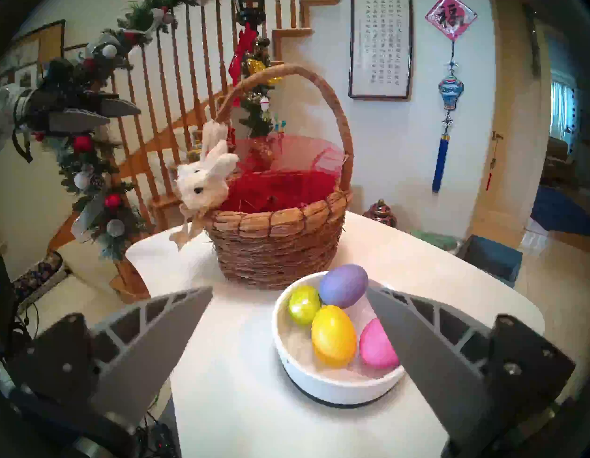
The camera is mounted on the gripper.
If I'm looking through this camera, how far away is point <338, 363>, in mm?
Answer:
188 mm
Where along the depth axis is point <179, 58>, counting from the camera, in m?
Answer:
1.191 m
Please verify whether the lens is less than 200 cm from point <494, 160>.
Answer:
yes
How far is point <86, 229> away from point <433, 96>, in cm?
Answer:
184.3 cm
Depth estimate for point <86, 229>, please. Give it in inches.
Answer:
33.2 in
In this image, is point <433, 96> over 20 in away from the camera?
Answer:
yes
